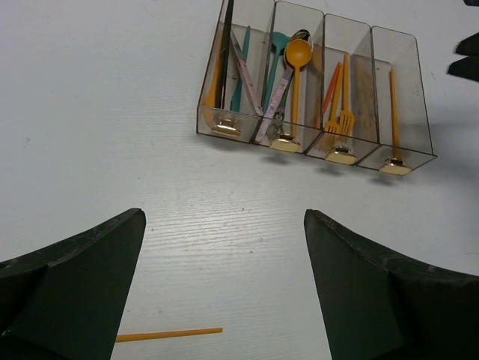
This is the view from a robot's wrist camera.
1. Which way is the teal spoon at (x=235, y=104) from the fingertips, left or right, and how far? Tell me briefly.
0.5 cm to the right or so.
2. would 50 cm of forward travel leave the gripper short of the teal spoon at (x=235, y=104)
No.
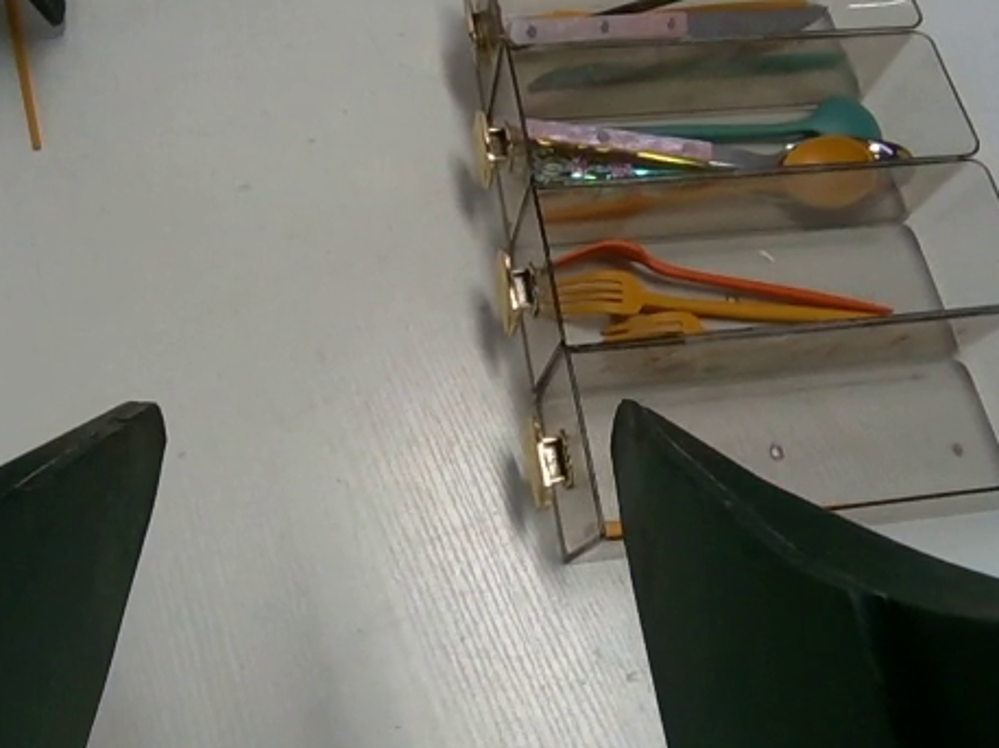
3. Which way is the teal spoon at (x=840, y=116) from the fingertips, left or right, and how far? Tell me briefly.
23.5 cm to the right or so.
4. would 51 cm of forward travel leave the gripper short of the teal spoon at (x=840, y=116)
No.
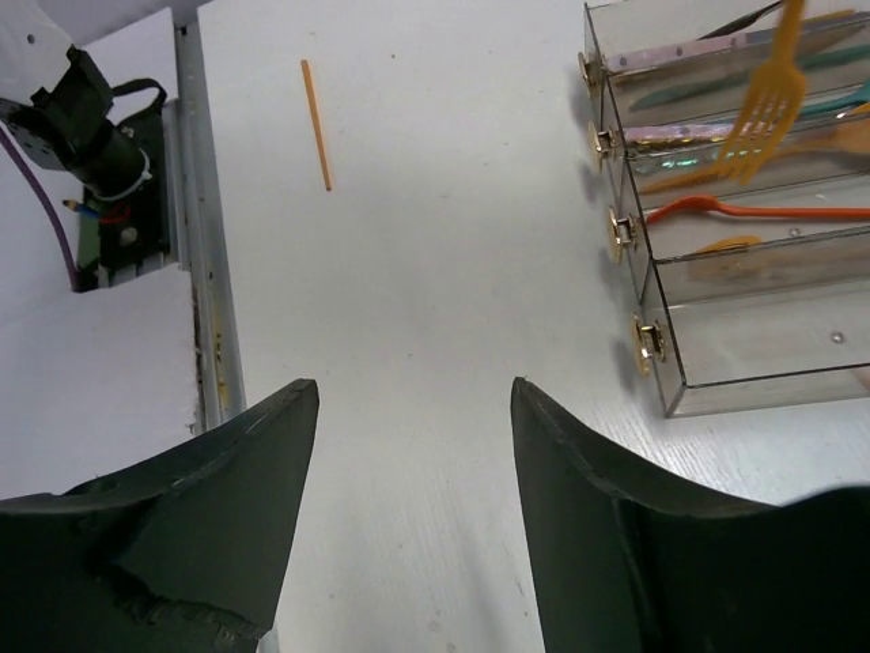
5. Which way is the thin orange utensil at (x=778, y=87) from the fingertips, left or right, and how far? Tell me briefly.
26.3 cm to the right or so.
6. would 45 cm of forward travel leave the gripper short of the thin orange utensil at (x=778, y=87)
No.
